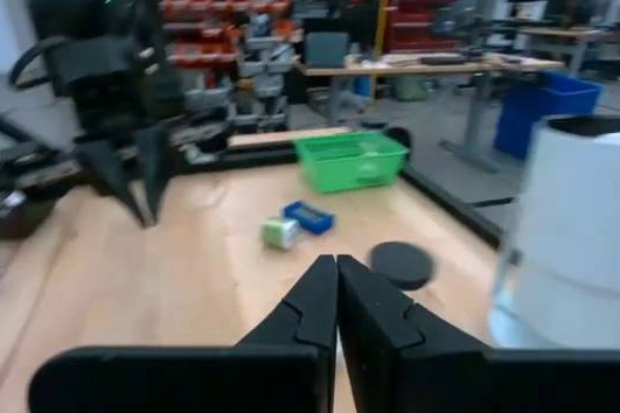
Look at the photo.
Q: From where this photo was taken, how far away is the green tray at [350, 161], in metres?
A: 0.557 metres, roughly.
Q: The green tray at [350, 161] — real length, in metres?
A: Roughly 0.155 metres at its longest.
